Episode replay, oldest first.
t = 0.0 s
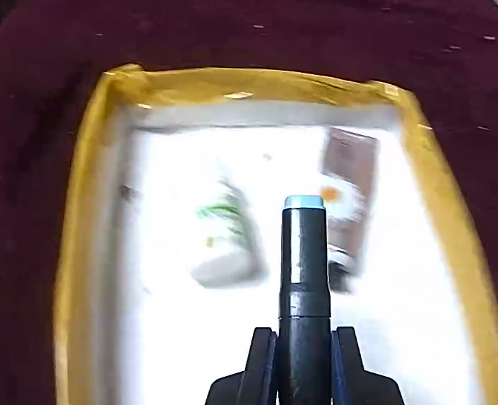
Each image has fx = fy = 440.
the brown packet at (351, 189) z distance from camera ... 0.228 metres.
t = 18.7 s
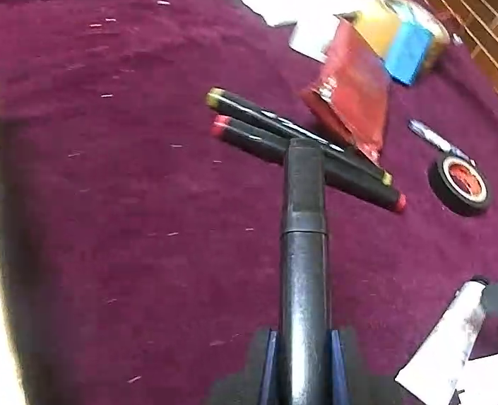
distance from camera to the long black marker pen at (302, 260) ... 0.122 metres.
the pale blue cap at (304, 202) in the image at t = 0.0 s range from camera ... 0.130 metres.
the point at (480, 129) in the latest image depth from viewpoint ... 0.426 metres.
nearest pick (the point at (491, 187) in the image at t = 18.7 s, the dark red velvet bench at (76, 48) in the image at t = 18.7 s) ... The dark red velvet bench at (76, 48) in the image at t = 18.7 s.
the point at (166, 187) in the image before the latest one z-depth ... 0.231 metres.
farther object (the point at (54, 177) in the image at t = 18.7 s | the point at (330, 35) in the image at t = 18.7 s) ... The point at (330, 35) in the image at t = 18.7 s.
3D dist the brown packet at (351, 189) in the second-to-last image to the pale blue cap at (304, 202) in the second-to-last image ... 0.106 metres.
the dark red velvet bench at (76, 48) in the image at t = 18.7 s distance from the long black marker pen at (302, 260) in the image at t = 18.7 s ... 0.277 metres.
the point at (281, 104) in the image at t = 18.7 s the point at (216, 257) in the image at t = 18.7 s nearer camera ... The point at (216, 257) in the image at t = 18.7 s.
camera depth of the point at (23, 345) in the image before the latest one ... 0.179 metres.
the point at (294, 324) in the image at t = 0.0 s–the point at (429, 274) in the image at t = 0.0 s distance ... 0.130 metres.
